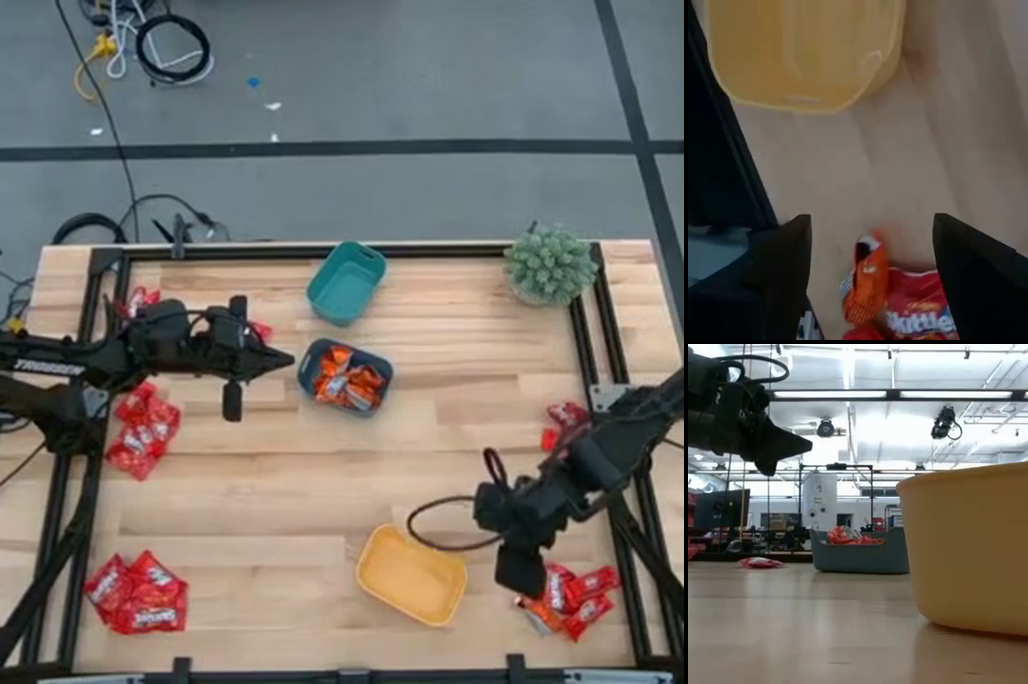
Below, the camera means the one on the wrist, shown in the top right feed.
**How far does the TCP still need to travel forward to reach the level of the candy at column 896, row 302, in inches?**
2.5 in

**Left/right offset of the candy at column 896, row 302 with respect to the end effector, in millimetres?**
right by 28 mm

